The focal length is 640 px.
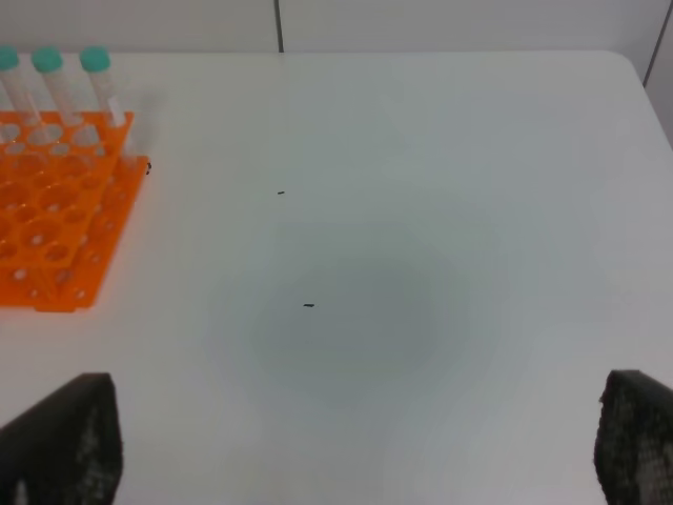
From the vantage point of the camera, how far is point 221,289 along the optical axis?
1.583 ft

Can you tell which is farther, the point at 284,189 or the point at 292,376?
the point at 284,189

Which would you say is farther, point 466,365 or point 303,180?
point 303,180

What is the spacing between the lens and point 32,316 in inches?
18.45

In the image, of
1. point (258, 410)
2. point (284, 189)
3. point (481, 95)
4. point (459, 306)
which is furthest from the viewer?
point (481, 95)

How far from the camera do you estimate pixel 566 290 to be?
1.568 feet

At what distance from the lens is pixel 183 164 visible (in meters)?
0.580

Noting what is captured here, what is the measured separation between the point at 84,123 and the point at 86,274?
0.132 meters

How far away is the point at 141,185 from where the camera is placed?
0.562 m

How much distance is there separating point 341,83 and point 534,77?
7.87 inches

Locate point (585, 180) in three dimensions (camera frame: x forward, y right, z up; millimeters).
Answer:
(559, 213, 63)

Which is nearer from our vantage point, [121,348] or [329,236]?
[121,348]

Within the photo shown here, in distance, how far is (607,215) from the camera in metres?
0.531

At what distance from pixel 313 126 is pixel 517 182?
0.647 feet

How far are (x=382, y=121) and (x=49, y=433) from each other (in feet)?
1.817

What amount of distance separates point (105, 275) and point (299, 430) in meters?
0.200

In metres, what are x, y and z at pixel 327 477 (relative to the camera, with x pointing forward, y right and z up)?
(0.385, -0.007, -0.134)

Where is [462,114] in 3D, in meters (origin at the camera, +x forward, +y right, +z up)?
(0.626, 0.120, 0.136)

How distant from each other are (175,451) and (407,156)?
326 mm

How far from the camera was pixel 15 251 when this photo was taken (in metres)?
0.464

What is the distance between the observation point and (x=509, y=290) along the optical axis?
479 mm

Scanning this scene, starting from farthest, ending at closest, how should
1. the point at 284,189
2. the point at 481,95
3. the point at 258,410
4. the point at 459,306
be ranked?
the point at 481,95, the point at 284,189, the point at 459,306, the point at 258,410

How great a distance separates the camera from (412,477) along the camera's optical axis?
0.385 meters
